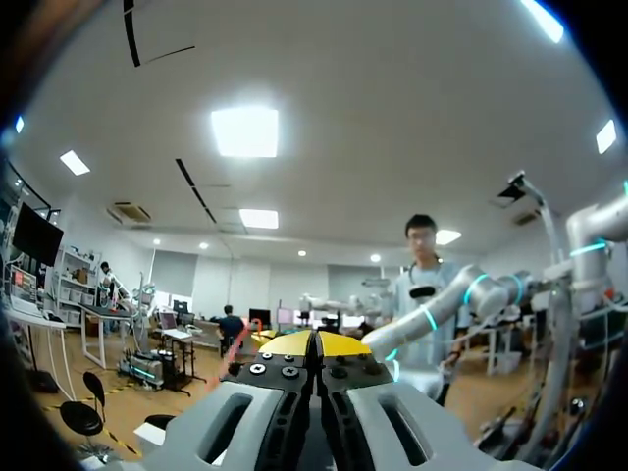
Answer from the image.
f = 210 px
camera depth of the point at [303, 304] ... 7 ft
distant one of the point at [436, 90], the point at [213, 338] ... the point at [213, 338]
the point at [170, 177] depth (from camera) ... 7 ft
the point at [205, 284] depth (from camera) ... 16 ft
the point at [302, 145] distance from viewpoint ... 6 ft
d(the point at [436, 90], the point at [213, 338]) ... 19 ft
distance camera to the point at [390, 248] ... 15 ft
